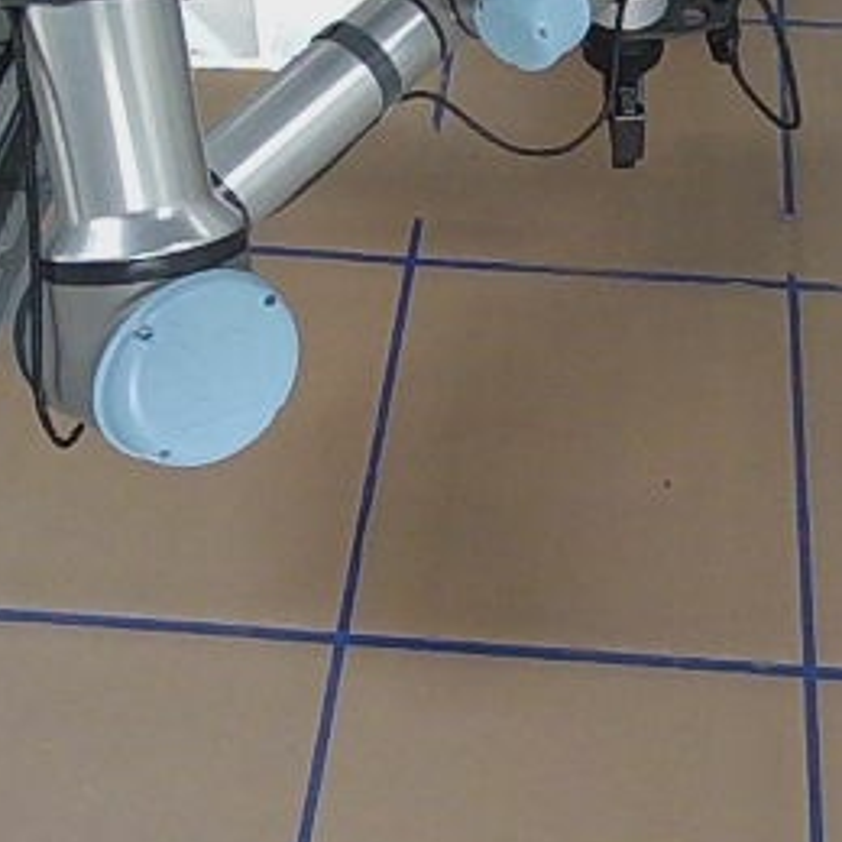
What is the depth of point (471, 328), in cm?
120.5
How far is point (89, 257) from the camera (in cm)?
64.1
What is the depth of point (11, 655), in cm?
101.4
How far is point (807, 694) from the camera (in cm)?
99.7
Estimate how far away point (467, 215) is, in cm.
129.2
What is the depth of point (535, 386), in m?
1.165
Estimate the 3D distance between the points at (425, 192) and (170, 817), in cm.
66.1
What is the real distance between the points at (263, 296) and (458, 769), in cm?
48.1
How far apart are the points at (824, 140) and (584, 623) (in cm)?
62.8
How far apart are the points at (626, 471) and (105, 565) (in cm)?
47.5
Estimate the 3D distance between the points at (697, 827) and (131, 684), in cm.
48.1
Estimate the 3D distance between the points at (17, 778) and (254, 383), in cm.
50.1
